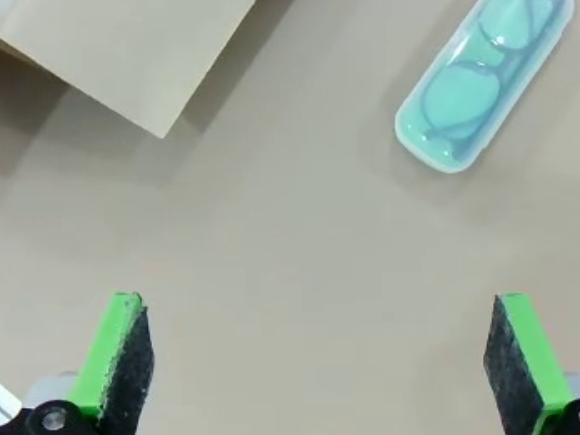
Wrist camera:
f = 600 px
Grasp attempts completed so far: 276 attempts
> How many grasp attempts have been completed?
276 attempts
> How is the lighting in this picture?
The lighting is soft and fairly even, with faint shadows on the surface.
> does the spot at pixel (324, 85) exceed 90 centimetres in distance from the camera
no
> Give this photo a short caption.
Open gripper above a tabletop
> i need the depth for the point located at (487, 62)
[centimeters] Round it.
38 centimetres
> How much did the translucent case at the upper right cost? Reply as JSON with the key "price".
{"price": "can't tell from the photo"}
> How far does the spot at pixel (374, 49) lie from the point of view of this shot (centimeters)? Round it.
41 centimetres
